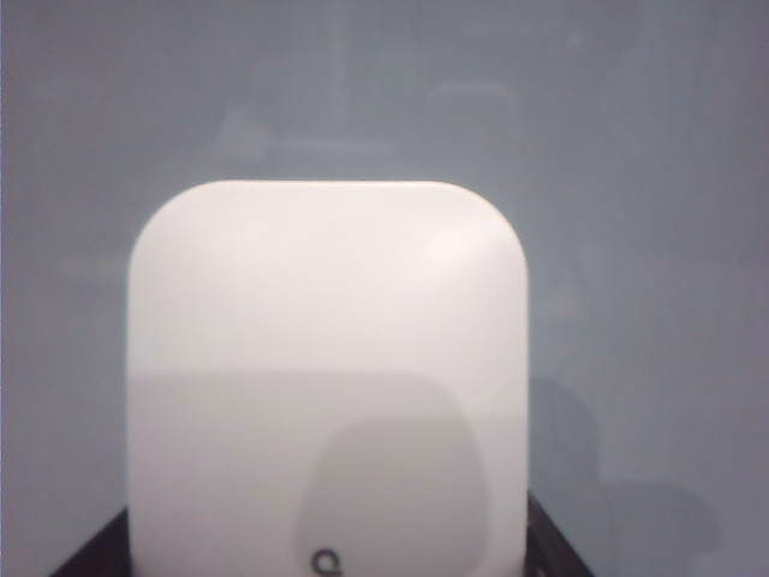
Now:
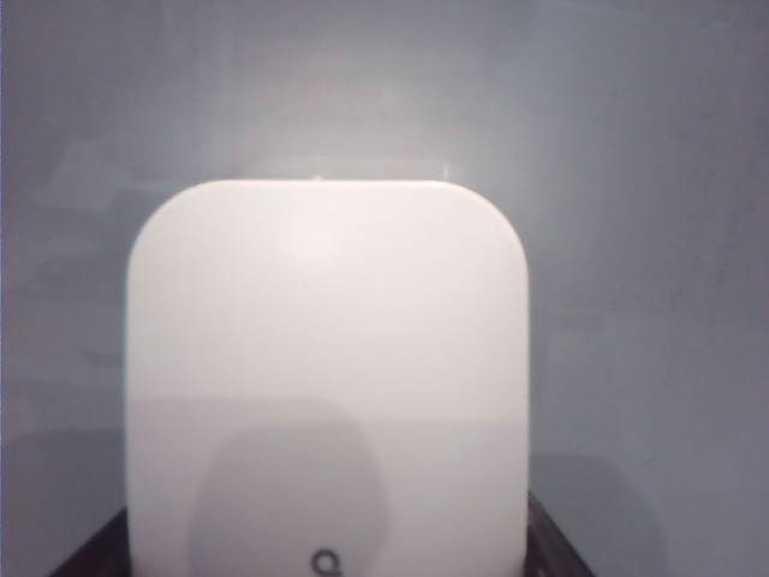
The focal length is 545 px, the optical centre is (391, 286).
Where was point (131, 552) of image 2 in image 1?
on the gripper
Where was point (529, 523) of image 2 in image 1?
on the gripper
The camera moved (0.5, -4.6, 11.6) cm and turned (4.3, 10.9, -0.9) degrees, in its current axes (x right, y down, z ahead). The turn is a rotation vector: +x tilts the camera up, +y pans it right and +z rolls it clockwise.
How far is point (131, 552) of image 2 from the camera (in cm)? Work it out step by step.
In image 1: it moves with the camera, so can't triangulate
Depth by eye ≈ 8.3 cm
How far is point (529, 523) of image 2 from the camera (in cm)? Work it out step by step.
In image 1: it moves with the camera, so can't triangulate
Depth by eye ≈ 9.4 cm
